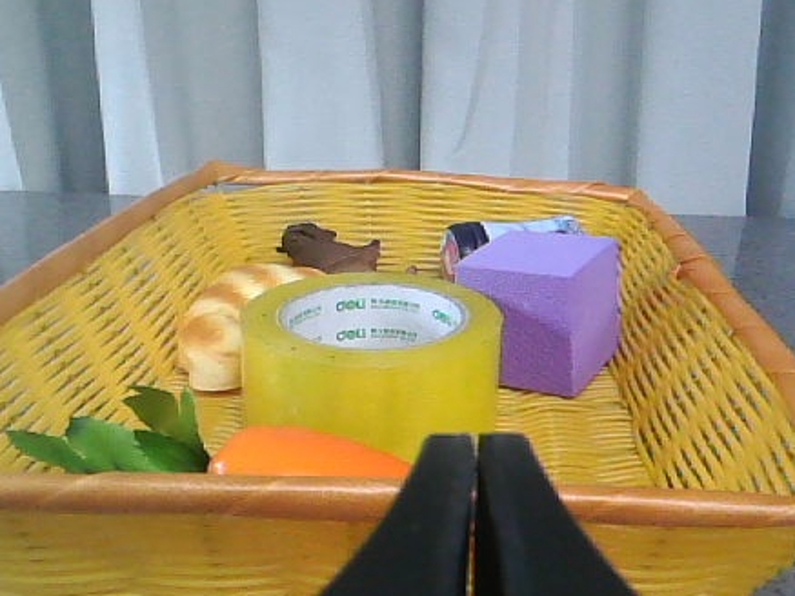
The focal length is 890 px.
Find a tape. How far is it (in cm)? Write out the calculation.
Pixel: (384, 360)
Edges: (243, 356), (497, 373)
Apparent size = √((497 − 243)² + (373 − 356)²) = 255 px
True size ≈ 9.9 cm
Distance = focal length × true size ÷ apparent size = 890 × 9.9 ÷ 255 = 34.6 cm
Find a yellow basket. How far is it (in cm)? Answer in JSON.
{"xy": [704, 460], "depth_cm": 31.5}
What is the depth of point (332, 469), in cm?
27.5
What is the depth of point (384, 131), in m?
0.72
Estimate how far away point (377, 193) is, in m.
0.56
